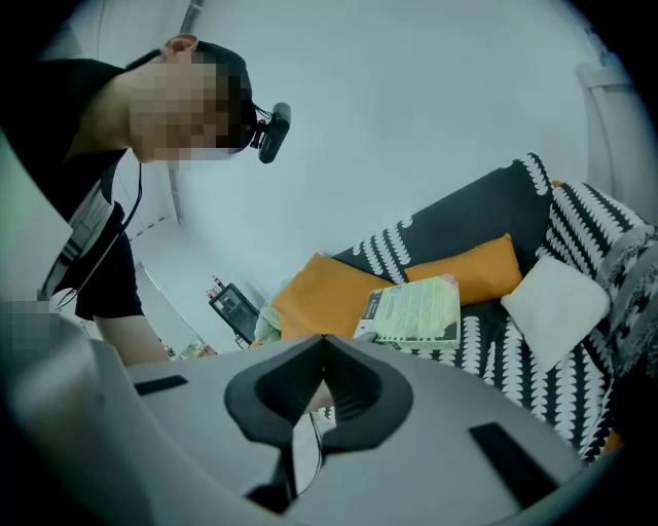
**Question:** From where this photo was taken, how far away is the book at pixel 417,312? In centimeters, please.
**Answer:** It's about 30.1 cm away.

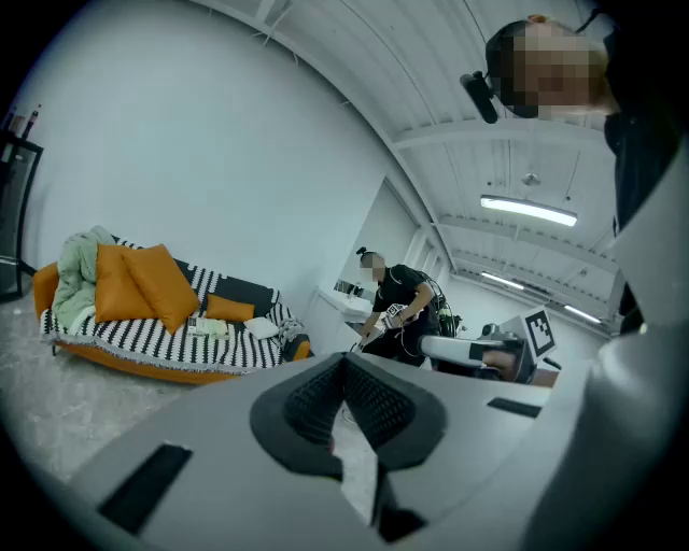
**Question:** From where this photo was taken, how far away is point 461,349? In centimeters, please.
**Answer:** It's about 15.5 cm away.

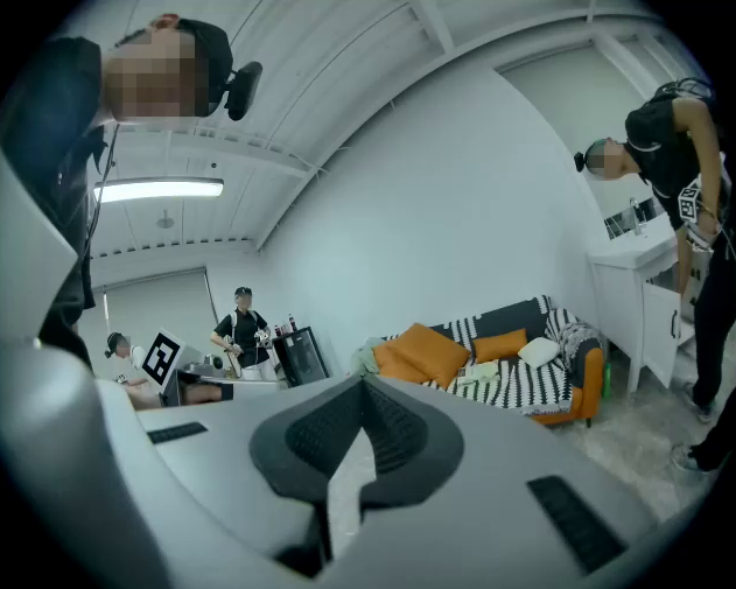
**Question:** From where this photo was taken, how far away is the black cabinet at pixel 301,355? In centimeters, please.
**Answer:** It's about 211.9 cm away.

